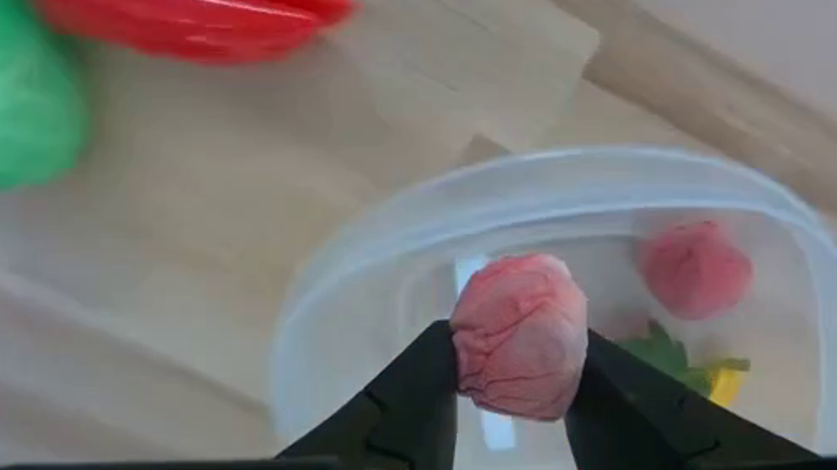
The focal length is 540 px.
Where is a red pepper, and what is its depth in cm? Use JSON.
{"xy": [200, 7], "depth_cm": 13.9}
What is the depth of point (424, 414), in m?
0.068
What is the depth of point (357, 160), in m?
0.176
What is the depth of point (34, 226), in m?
0.187
